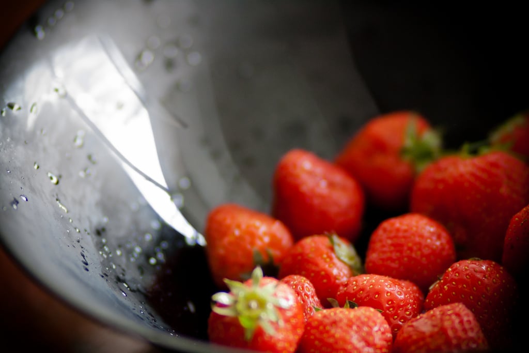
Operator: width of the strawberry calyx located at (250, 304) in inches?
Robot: 0.8 inches
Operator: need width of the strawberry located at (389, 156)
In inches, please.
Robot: 1.4 inches
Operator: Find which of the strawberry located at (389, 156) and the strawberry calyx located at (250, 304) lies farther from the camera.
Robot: the strawberry
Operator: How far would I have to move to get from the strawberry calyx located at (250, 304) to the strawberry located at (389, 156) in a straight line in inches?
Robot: 4.4 inches
